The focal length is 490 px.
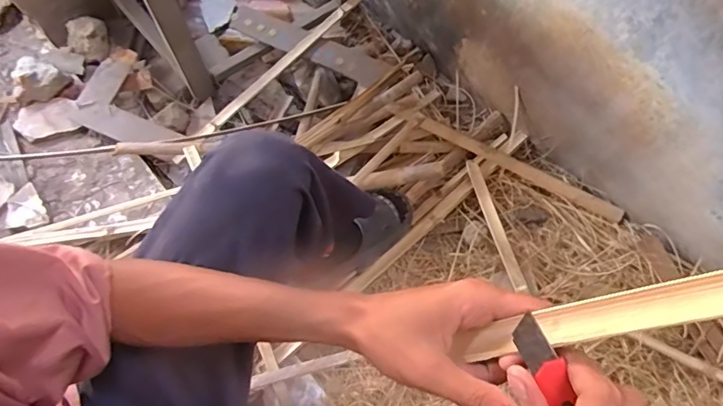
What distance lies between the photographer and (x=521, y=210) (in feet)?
3.328

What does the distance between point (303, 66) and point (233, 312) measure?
0.859 m

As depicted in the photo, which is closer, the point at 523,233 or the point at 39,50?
the point at 523,233

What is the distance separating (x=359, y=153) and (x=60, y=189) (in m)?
0.639

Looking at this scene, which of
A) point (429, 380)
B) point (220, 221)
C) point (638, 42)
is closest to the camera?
point (429, 380)

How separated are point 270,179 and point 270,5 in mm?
915

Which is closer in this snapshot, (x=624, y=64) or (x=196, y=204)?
(x=196, y=204)

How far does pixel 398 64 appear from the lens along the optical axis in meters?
1.097

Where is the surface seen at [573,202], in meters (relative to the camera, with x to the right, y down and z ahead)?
(0.430, -0.002, 1.003)

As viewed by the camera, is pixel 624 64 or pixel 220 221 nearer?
pixel 220 221

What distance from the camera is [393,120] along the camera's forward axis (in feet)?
3.491

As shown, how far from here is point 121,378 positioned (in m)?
0.498

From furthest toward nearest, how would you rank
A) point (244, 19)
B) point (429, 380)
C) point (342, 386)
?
1. point (244, 19)
2. point (342, 386)
3. point (429, 380)

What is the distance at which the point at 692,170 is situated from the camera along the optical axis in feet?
2.602

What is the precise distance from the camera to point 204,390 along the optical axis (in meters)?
0.517

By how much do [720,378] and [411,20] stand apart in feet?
3.035

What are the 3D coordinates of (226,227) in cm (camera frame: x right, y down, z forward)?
(-12.5, 2.3, 45.8)

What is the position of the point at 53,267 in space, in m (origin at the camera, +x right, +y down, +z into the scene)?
(-0.249, 0.053, 0.400)

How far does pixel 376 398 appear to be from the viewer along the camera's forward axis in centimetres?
88.5

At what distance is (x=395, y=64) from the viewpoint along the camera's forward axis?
111.0 cm

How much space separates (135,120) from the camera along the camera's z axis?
1050 millimetres

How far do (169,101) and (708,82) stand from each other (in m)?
0.995

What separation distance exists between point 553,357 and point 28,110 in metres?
1.173
